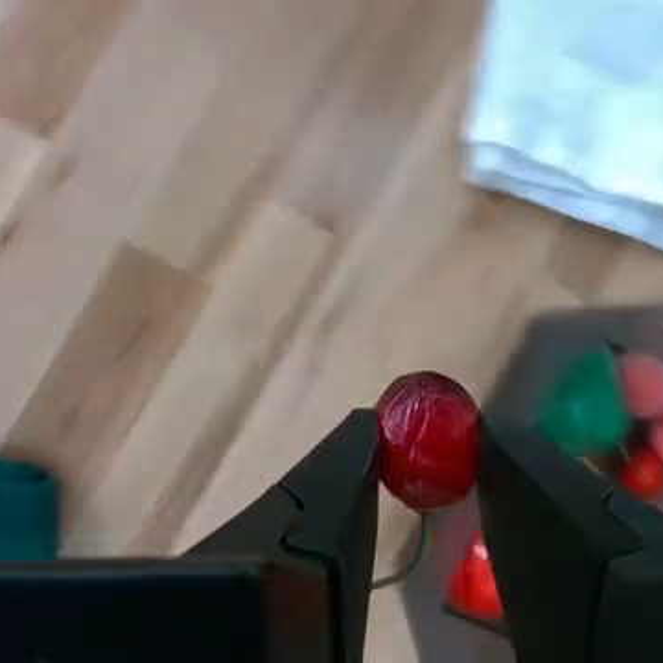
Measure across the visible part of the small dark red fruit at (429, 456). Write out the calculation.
True size ≈ 2.4 cm
Edges: (425, 372), (433, 508)
Apparent size = √((433 − 425)² + (508 − 372)²) = 136 px
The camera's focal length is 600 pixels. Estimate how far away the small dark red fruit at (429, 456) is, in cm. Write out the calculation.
Depth = focal length × true size ÷ apparent size = 600 × 2.4 ÷ 136 = 10.6 cm
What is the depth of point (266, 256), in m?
0.276
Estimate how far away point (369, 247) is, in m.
0.288
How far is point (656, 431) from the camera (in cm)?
32.1
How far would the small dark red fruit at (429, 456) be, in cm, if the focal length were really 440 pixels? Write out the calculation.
Depth = focal length × true size ÷ apparent size = 440 × 2.4 ÷ 136 = 7.8 cm
